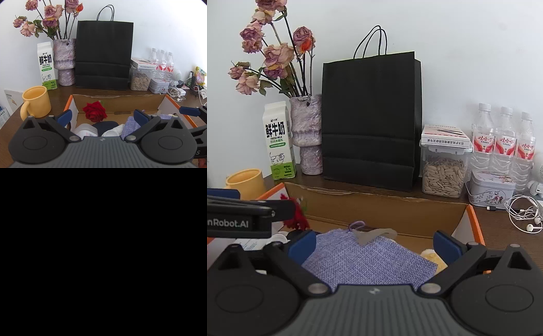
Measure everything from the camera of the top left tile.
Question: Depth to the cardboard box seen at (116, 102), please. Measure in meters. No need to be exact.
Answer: 0.29 m

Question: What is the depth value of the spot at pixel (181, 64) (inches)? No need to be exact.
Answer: 20 in

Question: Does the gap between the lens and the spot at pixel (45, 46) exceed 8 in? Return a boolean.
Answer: True

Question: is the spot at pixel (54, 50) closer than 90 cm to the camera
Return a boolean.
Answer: True

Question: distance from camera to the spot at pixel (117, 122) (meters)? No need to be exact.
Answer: 0.28 m

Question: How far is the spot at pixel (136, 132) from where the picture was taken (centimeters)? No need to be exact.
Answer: 6 cm

